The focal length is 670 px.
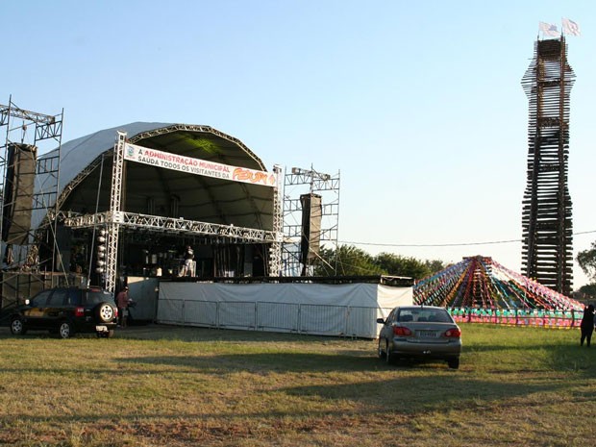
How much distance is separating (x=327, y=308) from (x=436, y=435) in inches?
602

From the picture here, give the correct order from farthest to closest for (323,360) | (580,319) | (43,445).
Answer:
(580,319)
(323,360)
(43,445)

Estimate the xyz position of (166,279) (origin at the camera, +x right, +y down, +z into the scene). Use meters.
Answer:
(-5.62, 2.39, 28.91)

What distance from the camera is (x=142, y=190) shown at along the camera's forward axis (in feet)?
134

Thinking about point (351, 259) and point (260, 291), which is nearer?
point (260, 291)

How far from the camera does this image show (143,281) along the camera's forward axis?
28.7 m

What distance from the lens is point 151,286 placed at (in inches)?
1136

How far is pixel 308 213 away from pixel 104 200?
1181 cm

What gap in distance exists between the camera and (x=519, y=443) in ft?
22.7

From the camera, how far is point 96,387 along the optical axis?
32.7ft

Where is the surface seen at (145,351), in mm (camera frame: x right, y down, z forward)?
(-3562, 2989, 15766)

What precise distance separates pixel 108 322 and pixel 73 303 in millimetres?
1148

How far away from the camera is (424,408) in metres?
9.00

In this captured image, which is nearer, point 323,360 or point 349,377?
point 349,377

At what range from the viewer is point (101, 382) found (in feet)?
34.7

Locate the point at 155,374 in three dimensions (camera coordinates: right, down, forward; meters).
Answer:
(-2.46, 2.60, 11.61)

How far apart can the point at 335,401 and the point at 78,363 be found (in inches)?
229

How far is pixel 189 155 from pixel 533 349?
81.5ft

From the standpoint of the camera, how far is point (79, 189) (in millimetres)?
37219

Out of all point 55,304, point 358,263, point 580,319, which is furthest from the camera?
point 358,263

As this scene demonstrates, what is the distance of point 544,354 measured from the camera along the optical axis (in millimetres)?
16734

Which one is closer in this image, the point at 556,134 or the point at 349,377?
the point at 349,377

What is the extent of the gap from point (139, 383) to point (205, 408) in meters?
2.26
